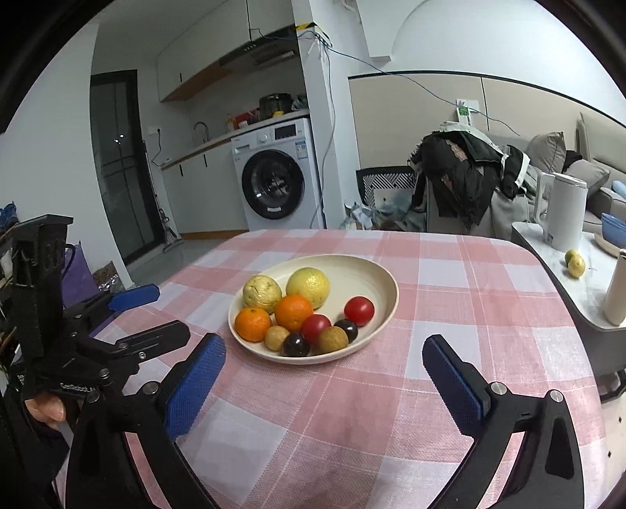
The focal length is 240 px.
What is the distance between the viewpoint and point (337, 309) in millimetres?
293

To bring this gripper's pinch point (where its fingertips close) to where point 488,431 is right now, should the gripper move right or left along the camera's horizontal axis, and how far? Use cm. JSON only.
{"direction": "right", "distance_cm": 4.6}

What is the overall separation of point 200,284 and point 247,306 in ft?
0.643

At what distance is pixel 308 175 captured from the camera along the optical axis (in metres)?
1.490

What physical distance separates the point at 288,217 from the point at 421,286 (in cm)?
150.8

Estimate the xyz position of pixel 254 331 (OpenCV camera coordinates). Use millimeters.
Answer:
(-73, 64, 240)

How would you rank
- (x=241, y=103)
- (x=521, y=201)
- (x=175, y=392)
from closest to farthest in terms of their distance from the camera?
(x=175, y=392) → (x=521, y=201) → (x=241, y=103)

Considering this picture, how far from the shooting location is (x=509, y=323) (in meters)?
0.211

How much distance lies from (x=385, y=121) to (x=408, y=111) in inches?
8.40

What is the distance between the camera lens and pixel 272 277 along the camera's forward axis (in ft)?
1.183

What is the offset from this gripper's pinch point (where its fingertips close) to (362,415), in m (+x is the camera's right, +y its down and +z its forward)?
(0.030, 0.080, 0.037)

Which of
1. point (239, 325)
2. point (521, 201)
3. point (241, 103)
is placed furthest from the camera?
point (241, 103)

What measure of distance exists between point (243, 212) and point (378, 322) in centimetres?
192.4

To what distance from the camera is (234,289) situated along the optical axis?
0.373 meters

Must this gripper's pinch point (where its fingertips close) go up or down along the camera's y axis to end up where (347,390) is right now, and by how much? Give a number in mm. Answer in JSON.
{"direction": "down", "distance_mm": 68}

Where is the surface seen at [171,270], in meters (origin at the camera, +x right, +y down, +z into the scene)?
(-1.323, -0.002, 1.779)

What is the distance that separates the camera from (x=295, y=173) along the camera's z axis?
1.489 m

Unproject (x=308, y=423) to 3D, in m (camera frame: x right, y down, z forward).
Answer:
(-0.012, 0.124, 0.166)

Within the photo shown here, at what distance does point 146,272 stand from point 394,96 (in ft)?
8.862

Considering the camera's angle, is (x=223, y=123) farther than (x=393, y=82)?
Yes

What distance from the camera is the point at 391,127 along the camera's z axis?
165.7 centimetres

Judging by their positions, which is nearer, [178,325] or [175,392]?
[175,392]

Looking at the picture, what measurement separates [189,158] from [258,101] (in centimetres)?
84.9

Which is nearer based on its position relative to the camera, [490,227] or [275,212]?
[490,227]

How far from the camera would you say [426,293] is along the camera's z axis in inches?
11.48

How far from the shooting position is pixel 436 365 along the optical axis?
87mm

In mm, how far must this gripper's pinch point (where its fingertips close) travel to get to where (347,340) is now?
100
